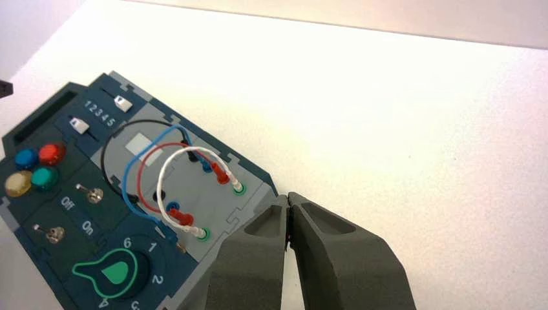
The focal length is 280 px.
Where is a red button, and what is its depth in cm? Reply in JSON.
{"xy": [52, 151], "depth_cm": 33.6}
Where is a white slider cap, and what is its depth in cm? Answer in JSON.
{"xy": [122, 103], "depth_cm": 34.7}
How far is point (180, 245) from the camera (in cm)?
26.2
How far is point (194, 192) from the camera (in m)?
0.29
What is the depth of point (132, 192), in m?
0.30
